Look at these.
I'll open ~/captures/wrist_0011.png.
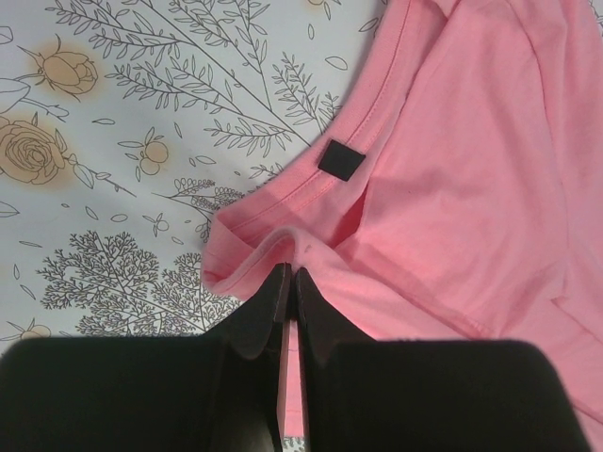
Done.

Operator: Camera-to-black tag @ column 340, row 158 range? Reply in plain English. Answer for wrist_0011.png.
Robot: Relative to the camera, the black tag @ column 340, row 158 sits at a depth of 7.3 in.
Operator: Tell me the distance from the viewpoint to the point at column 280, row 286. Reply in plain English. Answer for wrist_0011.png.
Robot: The distance between the lens and the point at column 280, row 286 is 4.5 in.
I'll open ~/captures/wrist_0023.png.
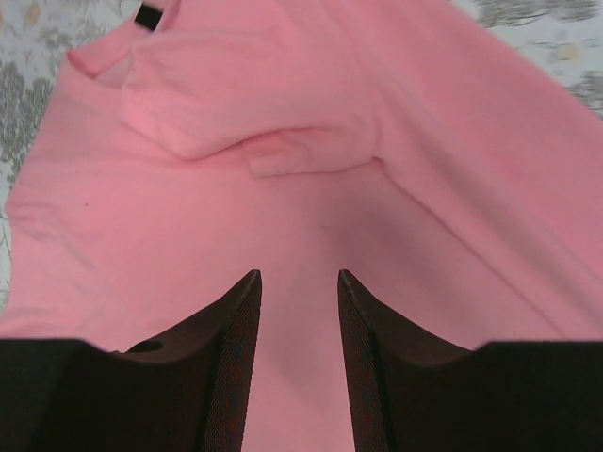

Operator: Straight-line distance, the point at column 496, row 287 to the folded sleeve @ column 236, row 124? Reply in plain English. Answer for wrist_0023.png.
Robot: Measured point to point, the point at column 496, row 287 and the folded sleeve @ column 236, row 124 are 7.5 in apart.
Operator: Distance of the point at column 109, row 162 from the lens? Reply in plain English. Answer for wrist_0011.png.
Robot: The distance from the camera to the point at column 109, row 162 is 6.5 in.
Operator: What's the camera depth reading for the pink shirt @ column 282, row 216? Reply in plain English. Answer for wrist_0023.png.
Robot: Seen from the camera, the pink shirt @ column 282, row 216 lies at a depth of 9.6 in.
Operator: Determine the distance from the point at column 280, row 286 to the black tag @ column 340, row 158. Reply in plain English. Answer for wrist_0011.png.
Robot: Measured in 3D, the distance from the point at column 280, row 286 to the black tag @ column 340, row 158 is 3.6 in.
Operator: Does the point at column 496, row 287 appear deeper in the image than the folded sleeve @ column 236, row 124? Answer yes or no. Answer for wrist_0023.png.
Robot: No.
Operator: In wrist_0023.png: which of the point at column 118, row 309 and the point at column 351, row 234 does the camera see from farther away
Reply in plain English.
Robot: Of the point at column 118, row 309 and the point at column 351, row 234, the one with the larger depth is the point at column 118, row 309.
